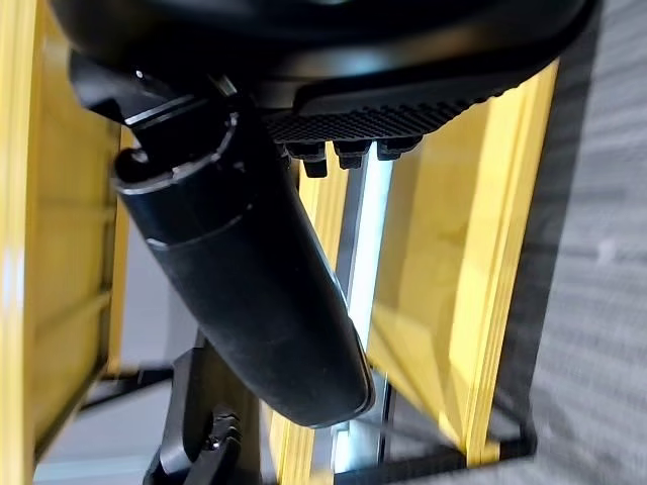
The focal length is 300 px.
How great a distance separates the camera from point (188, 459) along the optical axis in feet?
0.608

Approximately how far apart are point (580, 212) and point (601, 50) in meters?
0.344

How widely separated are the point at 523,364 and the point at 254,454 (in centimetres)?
75.3

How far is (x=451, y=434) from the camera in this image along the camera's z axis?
2.125 feet

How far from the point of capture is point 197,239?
55 millimetres

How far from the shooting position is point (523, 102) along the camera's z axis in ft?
1.912

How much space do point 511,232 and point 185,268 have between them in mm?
645

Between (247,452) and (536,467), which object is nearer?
(247,452)

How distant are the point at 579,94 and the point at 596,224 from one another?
29.4cm

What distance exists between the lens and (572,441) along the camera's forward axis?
614 mm

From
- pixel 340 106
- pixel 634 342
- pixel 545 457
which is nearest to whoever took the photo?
pixel 340 106

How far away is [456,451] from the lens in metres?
0.631

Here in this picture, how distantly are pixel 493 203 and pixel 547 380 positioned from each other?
0.414 metres

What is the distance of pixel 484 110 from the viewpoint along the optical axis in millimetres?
665

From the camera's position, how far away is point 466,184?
0.694 metres

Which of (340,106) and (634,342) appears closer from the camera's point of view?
(340,106)

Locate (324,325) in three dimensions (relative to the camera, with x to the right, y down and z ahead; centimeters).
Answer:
(0.0, 1.9, 7.6)

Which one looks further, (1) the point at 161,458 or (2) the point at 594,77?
(2) the point at 594,77

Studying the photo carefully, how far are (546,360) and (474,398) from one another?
0.211 m

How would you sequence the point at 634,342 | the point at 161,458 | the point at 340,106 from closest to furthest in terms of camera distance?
the point at 340,106
the point at 161,458
the point at 634,342

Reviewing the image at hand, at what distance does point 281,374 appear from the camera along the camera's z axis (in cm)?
8.0

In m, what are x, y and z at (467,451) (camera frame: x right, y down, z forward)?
(0.289, 0.402, 0.612)

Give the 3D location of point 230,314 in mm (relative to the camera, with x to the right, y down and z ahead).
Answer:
(-20, 14, 66)
